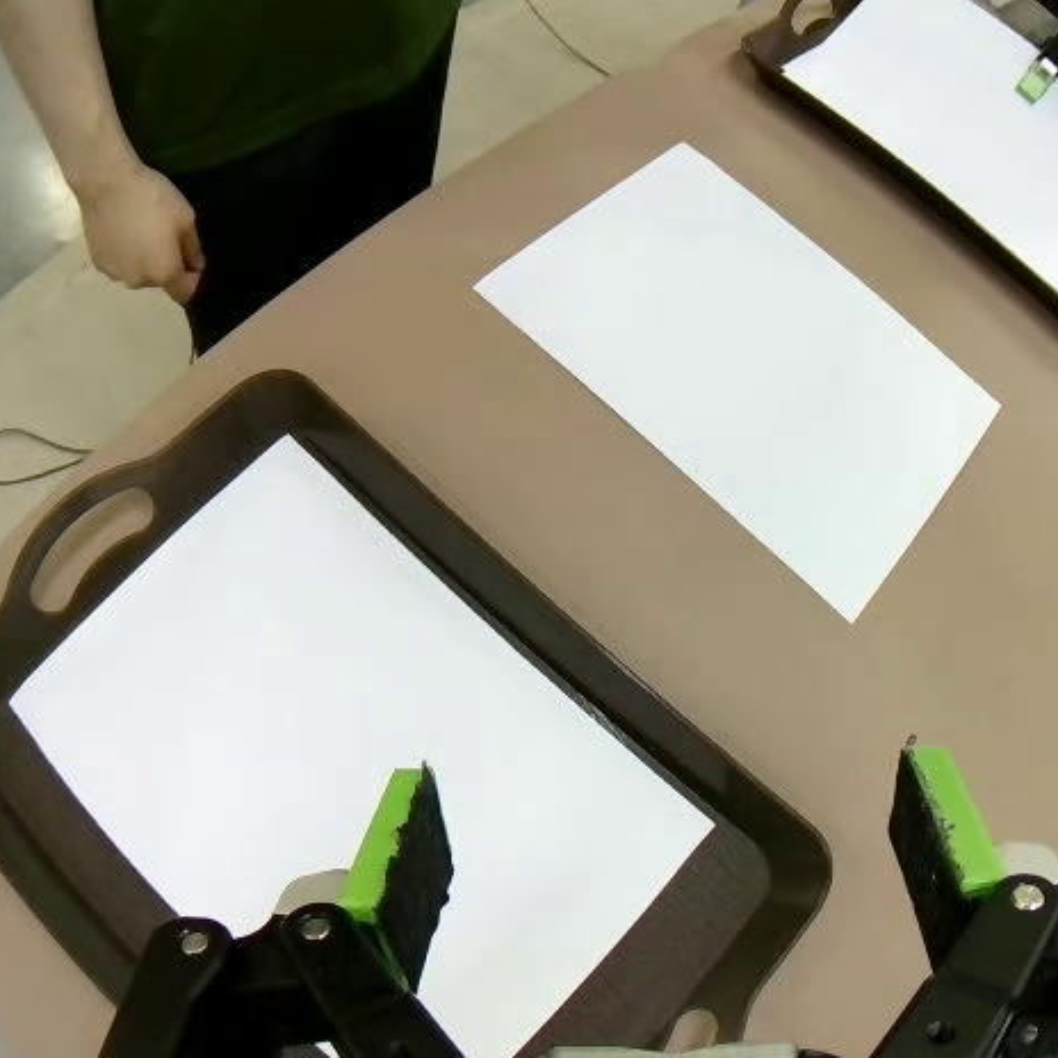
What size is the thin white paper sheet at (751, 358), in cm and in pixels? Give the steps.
Actual size ≈ 29.3 cm
Edge pixels: (584, 210), (927, 514)
Size in pixels = √((927 − 584)² + (514 − 210)²) = 458 px
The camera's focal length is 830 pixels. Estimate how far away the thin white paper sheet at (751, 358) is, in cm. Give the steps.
Distance from the camera = focal length × actual size ÷ size in pixels = 830 × 29.3 ÷ 458 = 53.1 cm
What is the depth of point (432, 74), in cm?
64.0
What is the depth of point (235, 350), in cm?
42.7
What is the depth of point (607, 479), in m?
0.449
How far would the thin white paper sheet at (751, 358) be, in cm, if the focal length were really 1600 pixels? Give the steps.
Distance from the camera = focal length × actual size ÷ size in pixels = 1600 × 29.3 ÷ 458 = 102.4 cm
